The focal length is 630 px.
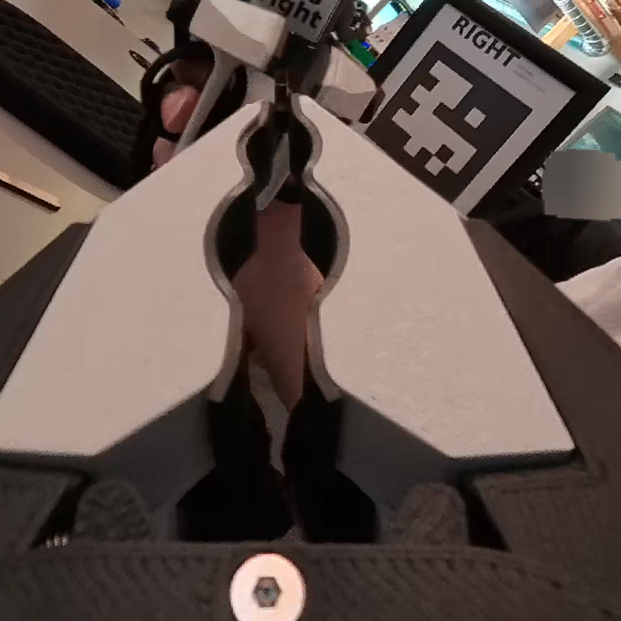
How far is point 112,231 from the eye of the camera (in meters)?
0.093

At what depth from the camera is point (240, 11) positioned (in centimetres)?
17.1

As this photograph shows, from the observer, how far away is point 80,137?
37.1 cm

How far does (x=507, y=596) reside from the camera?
5.8 centimetres

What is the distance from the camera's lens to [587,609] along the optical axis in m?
0.057

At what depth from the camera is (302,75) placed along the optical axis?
168 millimetres

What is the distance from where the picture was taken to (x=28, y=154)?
340mm

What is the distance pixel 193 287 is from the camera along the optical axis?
8.5 centimetres

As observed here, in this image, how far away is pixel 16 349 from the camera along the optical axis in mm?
78
